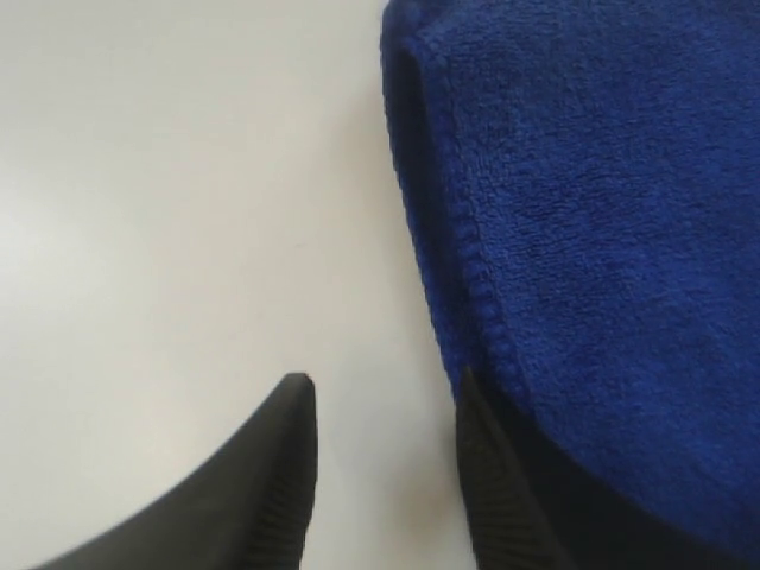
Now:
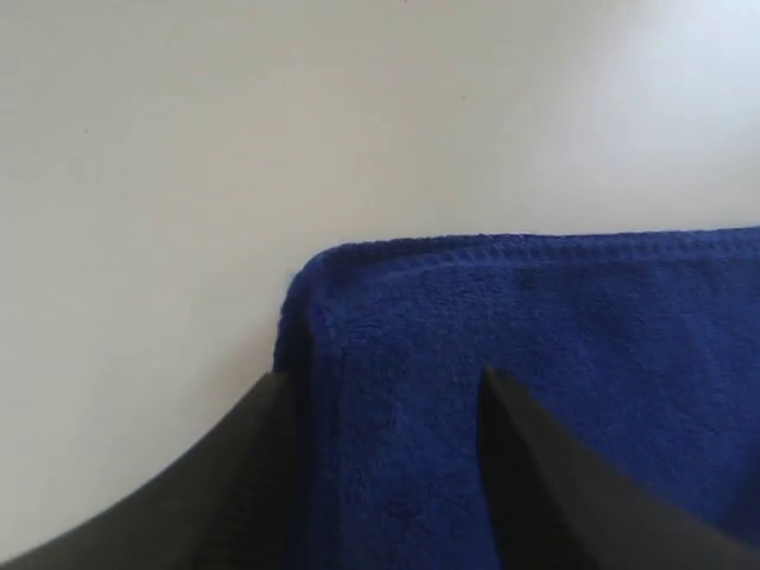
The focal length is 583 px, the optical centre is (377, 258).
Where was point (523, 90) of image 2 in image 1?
out of view
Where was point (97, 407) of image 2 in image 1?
[242, 192]
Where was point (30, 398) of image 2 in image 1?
[185, 194]
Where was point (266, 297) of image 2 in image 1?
[366, 70]
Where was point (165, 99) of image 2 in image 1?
out of view
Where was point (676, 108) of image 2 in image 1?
out of view
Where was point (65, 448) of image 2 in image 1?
[224, 227]
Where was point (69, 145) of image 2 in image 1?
out of view
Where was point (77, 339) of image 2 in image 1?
[210, 140]
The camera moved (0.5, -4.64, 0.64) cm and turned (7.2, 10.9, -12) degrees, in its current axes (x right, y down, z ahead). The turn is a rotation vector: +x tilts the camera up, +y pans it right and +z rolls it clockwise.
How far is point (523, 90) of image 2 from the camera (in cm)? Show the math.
Match in image 1: out of view, so can't triangulate
Depth ~ 20.1 cm
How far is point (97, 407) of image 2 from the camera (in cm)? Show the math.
Match in image 1: (242, 192)
Lens distortion: small
With the camera's turn undone = (242, 192) rotated by (-7.2, -10.9, 12) degrees = (131, 223)
Parallax in y = 223 - 407 = -184 px
Pixels from centre = 223 - 258 = -35 px
Depth = (focal length * move down - pixels from centre * move ahead) / parallax = (583 * (-4.64) - (-35) * 0.64) / (-184) = (-2705.12 - (-22.4)) / (-184) = -2682.72 / (-184) = 14.6 cm
